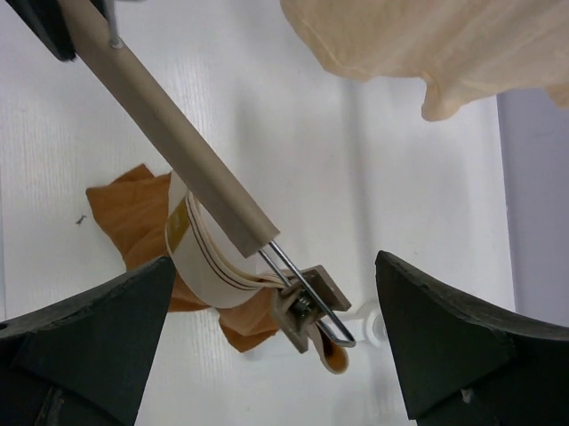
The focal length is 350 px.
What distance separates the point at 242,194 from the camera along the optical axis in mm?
140

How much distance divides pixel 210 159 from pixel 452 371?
0.346 feet

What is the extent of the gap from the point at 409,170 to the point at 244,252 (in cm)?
42.6

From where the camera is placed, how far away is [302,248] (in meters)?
0.46

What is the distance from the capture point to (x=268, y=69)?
0.46 meters

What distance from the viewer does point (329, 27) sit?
0.988 ft

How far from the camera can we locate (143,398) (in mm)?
386

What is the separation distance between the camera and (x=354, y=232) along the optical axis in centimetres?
48.4

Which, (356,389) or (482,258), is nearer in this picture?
(356,389)

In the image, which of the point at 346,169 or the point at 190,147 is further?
the point at 346,169

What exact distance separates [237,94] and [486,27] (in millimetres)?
276

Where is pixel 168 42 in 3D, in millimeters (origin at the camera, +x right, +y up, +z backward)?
(-141, 208, -417)

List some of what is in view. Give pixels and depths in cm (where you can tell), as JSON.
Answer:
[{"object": "rust-brown cloth underwear", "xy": [126, 219], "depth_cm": 36.9}, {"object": "clip", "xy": [302, 311], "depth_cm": 15.7}, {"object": "pale wooden bar hanger", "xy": [169, 133]}]

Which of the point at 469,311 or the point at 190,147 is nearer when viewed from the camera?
the point at 469,311

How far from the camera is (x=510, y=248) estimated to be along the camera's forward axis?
1.911ft

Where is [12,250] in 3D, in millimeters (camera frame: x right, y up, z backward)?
(-279, -36, -355)

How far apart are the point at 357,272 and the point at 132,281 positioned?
404 millimetres

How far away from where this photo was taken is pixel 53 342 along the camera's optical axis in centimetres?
7.2
